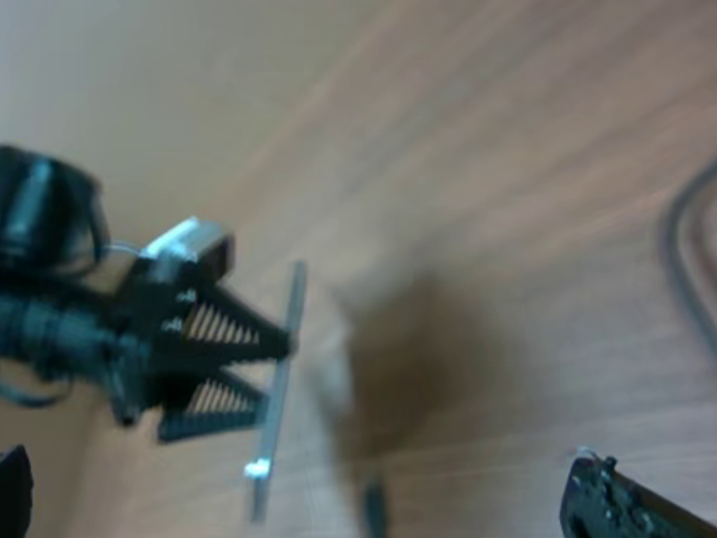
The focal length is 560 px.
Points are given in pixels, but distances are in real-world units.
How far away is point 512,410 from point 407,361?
0.279 ft

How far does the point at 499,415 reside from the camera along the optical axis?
0.27 metres

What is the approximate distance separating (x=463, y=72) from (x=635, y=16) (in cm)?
13.3

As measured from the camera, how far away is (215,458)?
0.48 meters

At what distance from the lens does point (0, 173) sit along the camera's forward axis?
0.990 ft

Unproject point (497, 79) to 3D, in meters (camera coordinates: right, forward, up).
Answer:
(0.092, 0.383, 0.126)

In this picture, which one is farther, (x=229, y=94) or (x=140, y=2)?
(x=229, y=94)

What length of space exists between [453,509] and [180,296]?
0.564 feet

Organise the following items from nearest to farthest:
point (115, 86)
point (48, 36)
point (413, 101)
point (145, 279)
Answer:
point (145, 279) → point (413, 101) → point (48, 36) → point (115, 86)

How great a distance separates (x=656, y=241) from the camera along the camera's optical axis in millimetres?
243

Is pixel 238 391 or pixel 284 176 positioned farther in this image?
pixel 284 176

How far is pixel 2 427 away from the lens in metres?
0.82

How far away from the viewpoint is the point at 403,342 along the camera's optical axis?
0.35 metres

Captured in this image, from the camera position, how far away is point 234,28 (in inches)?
24.02

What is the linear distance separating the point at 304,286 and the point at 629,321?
0.945 ft

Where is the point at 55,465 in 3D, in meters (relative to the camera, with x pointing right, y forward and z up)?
(-0.496, 0.849, -0.322)

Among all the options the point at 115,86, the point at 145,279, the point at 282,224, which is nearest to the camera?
the point at 145,279

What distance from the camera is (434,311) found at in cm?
33.5

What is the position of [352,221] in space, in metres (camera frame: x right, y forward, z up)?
(-0.006, 0.461, 0.039)

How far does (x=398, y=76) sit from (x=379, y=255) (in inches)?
7.48

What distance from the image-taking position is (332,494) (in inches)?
13.36

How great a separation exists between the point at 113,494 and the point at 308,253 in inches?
17.18
